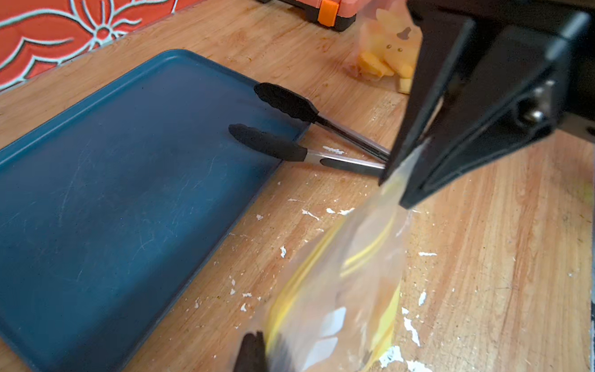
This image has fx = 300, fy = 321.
Camera-to-point (571,60) range?
=> 13.8 cm
Determine the distance from point (229,64) to point (571,60).
=> 43.8 cm
Tell me the distance between the camera and point (338,104).
=> 45.7 cm
Does point (562,184) appear closer to the camera than point (202,173) in this picture?
=> nope
Can you tell how far point (45,39) is from the camera?
=> 42.1 cm
Tell me the distance between the camera and point (229,64).
=> 48.4 cm
Point (45,39) to point (562,184), how far?
=> 75.2 cm
From where this photo was taken, how far away is point (346,79)?
=> 49.9 cm
